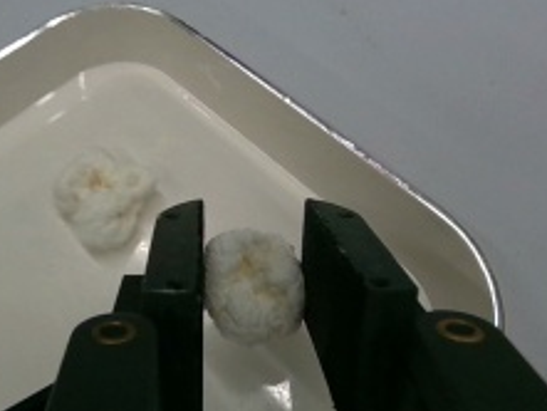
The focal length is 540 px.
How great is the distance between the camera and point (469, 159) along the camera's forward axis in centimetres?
15.5

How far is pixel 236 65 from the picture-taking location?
145mm

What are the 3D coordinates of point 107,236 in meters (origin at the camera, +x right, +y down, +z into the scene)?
(-0.041, 0.008, 0.130)

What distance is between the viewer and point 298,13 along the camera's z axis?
0.186 m

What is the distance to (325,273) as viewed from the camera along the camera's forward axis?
8.8 centimetres

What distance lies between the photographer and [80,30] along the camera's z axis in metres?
0.160

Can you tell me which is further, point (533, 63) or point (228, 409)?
point (533, 63)

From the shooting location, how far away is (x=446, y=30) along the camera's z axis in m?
0.182

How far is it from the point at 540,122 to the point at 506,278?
5.2 centimetres

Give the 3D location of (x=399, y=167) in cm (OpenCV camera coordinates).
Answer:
(3.4, -1.1, 15.3)

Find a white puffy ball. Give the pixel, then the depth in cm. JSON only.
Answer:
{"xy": [253, 283], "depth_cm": 9.2}

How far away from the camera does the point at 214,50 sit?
14.9cm

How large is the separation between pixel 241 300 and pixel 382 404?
27mm

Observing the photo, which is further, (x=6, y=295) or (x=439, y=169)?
(x=439, y=169)

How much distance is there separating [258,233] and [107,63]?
0.329 feet

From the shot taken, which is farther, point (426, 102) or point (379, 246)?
point (426, 102)

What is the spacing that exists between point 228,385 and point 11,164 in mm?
90

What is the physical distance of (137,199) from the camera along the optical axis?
0.439 feet
